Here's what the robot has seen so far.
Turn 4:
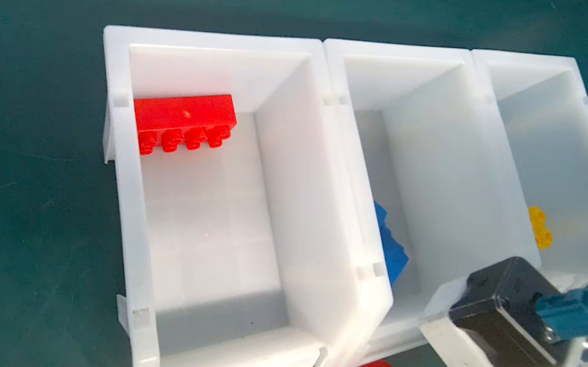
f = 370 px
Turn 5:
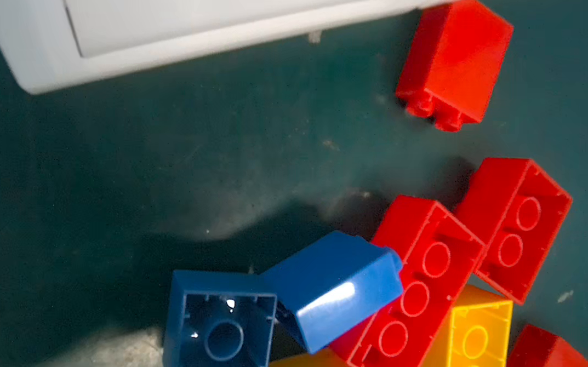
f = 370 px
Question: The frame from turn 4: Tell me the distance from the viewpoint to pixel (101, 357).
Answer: 19.4 centimeters.

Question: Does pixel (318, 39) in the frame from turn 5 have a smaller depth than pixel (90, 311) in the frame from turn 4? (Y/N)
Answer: Y.

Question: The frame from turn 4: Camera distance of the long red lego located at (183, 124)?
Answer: 21.1 centimeters.

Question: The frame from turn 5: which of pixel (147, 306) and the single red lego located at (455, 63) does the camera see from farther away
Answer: The single red lego located at (455, 63).

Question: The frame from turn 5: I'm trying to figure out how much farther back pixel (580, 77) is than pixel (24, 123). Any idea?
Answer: 11.0 centimeters.

